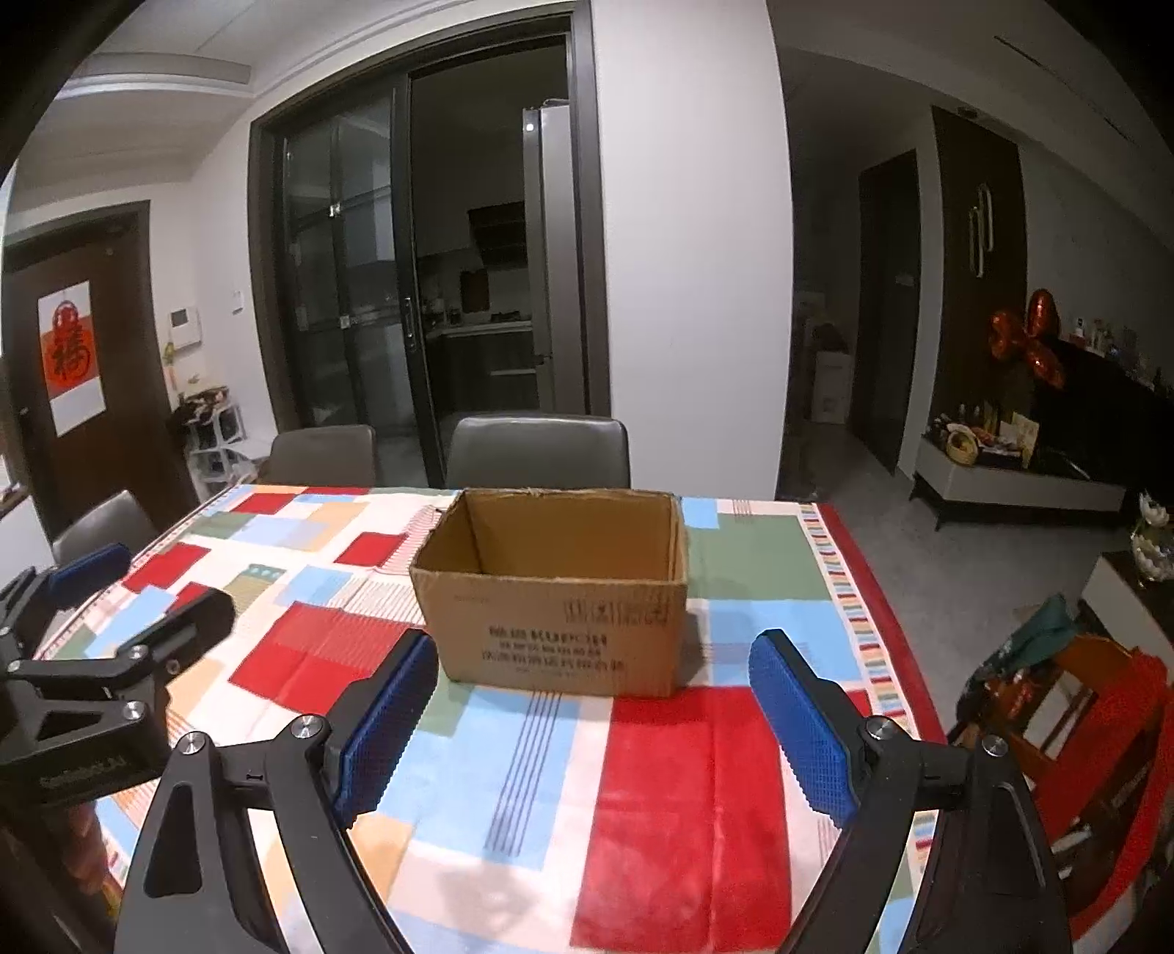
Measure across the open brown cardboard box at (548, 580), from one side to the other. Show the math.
Real span: about 20.5 cm
Edge pixels: (546, 692), (550, 489)
Apparent span = sqrt((550 - 546)^2 + (692 - 489)^2) = 203 px
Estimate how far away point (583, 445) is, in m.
0.83
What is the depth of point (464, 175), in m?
2.80
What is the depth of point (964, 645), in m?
1.19
